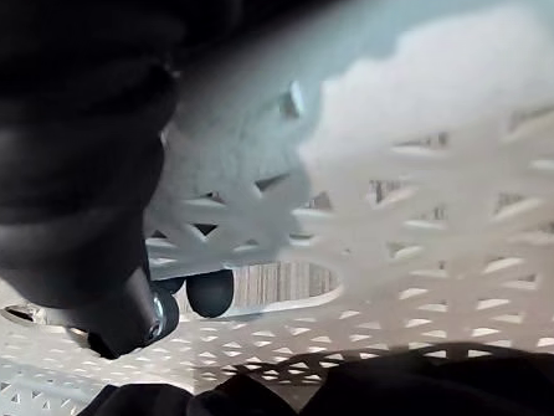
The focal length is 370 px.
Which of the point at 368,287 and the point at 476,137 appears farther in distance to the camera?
the point at 368,287

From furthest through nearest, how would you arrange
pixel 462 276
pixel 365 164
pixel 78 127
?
1. pixel 462 276
2. pixel 365 164
3. pixel 78 127

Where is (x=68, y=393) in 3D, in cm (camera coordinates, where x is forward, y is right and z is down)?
(22.2, -13.0, 11.6)

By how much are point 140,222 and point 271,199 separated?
2.5 cm

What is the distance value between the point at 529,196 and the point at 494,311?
0.04 m

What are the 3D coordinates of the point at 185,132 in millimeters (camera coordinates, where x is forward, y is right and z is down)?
(63, -15, -13)

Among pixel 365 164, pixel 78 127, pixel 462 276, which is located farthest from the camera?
pixel 462 276

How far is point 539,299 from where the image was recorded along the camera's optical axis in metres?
0.09

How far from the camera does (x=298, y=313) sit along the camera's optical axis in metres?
0.12

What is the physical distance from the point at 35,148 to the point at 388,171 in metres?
0.05

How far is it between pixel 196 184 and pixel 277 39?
3.1 cm

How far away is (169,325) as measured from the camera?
0.343 ft

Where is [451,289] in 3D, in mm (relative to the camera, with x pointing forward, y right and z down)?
(94, 42, 20)

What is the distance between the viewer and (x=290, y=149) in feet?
0.21

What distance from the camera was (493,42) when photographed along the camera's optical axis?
49mm

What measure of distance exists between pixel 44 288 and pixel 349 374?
0.344ft

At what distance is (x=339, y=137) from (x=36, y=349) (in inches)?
7.50

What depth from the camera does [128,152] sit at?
5.2 centimetres

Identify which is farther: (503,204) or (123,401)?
(123,401)

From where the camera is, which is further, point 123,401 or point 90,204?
point 123,401

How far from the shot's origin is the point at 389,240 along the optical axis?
0.08 metres

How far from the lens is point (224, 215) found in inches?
3.07

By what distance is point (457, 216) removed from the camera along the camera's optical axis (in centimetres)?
7.3
